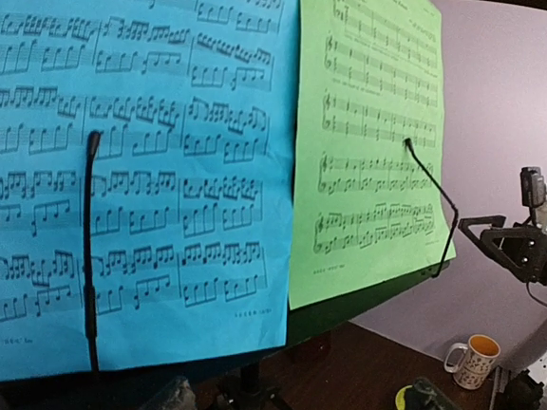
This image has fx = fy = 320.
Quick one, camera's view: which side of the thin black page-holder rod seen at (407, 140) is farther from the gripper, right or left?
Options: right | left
right

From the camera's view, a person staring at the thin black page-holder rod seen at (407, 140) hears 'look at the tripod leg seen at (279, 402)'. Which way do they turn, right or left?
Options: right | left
left

